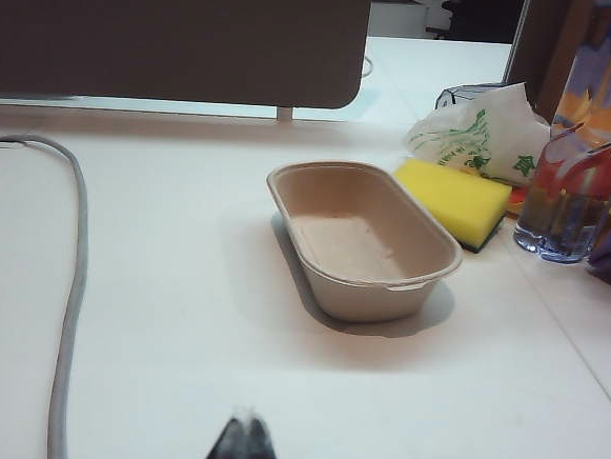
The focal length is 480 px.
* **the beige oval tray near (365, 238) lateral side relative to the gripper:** right
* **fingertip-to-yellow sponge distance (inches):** 14
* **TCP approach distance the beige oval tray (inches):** 12
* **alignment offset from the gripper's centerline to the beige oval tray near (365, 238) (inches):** 3 right; 5 down
